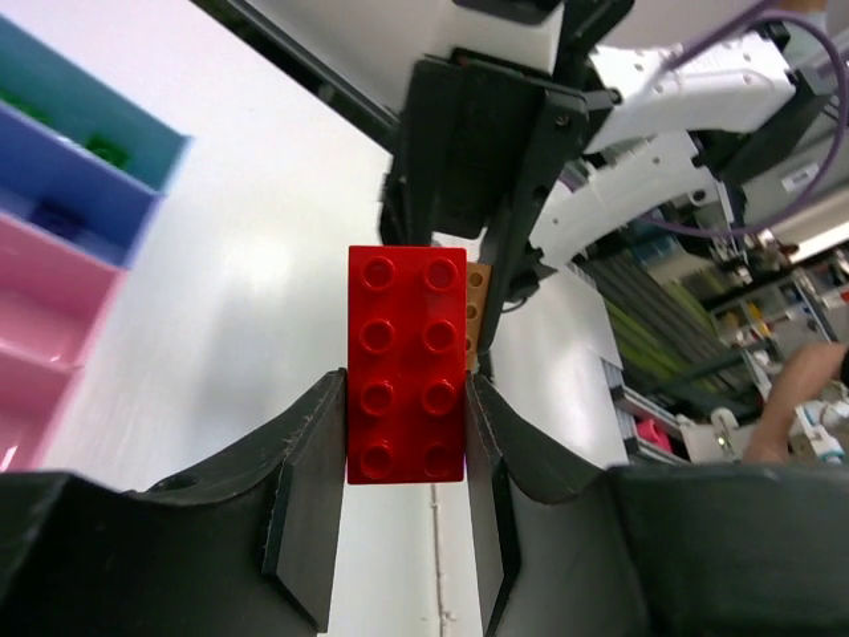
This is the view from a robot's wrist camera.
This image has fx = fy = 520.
1. How long is the long brick at <406, 365> at its longest point?
A. 0.062 m
B. 0.030 m
A. 0.062 m
2. gripper aperture needed for the long brick at <406, 365>?
A. 0.052 m
B. 0.030 m
B. 0.030 m
3. Camera-to-long brick at <406, 365> range?
A. 0.064 m
B. 0.136 m
C. 0.031 m
D. 0.288 m
B. 0.136 m
